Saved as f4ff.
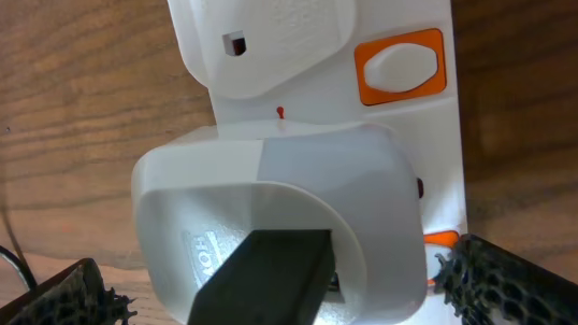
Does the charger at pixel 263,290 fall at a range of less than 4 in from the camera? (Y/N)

Y

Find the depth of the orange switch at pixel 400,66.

3.4 in

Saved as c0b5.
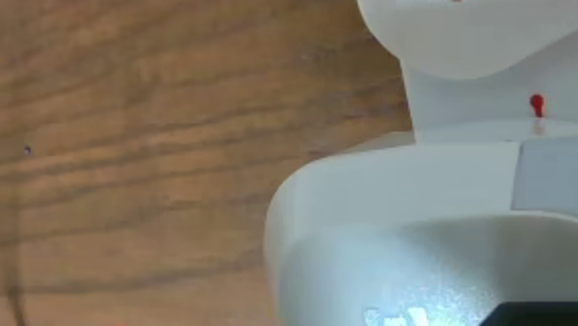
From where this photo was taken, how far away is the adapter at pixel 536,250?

2.7 in

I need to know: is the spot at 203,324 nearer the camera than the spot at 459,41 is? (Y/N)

N

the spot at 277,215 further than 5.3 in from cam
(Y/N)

N

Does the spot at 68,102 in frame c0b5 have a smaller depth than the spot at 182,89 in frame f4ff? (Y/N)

N

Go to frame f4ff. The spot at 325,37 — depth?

3.4 in

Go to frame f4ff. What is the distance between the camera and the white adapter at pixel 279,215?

2.8 in

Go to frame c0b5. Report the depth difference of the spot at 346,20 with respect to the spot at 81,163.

-2.0 in

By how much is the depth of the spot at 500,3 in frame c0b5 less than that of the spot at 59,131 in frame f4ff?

2.4 in

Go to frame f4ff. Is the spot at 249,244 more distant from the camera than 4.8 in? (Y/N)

N

